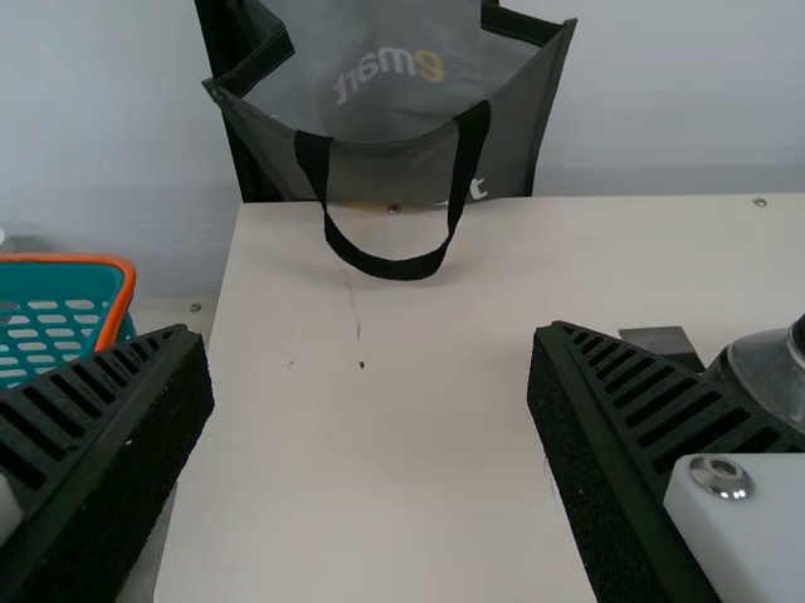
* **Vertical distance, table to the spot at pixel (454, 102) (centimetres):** 6
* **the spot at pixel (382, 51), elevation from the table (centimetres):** 11
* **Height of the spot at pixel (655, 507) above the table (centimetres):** 27
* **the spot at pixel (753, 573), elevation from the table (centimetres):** 28
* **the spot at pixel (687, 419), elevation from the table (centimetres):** 27
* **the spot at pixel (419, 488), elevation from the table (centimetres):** 0
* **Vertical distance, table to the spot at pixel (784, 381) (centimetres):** 13
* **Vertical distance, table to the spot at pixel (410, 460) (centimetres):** 0
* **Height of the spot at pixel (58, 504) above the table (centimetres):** 27
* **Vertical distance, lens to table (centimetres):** 34
